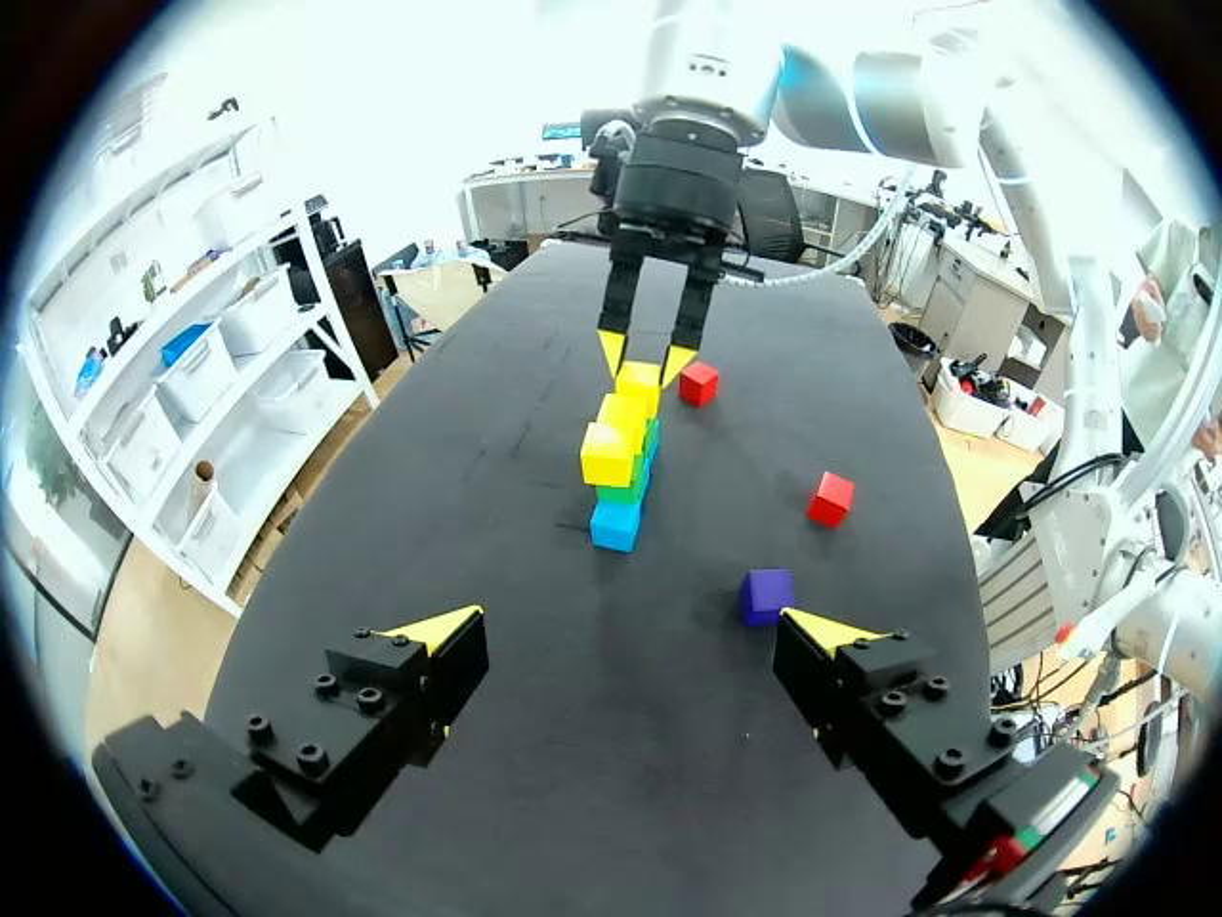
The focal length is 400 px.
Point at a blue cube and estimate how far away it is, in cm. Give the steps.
Location: (617, 520)
Endpoints: (590, 525), (638, 527)
Apparent size = sqrt((638 - 590)^2 + (527 - 525)^2) = 48 px
Actual size: about 3.4 cm
Depth = focal length * actual size / apparent size = 400 * 3.4 / 48 = 28.3 cm
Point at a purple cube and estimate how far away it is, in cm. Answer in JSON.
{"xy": [766, 593], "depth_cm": 24.7}
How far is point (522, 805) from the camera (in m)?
0.178
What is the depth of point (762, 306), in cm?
57.1
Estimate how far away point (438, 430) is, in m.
0.394
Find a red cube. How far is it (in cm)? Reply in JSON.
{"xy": [829, 507], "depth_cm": 29.8}
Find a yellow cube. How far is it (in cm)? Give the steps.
Location: (604, 447)
Endpoints: (607, 425), (607, 486)
Apparent size = 486 - 425 = 61 px
Actual size: about 4.0 cm
Depth = focal length * actual size / apparent size = 400 * 4.0 / 61 = 26.2 cm
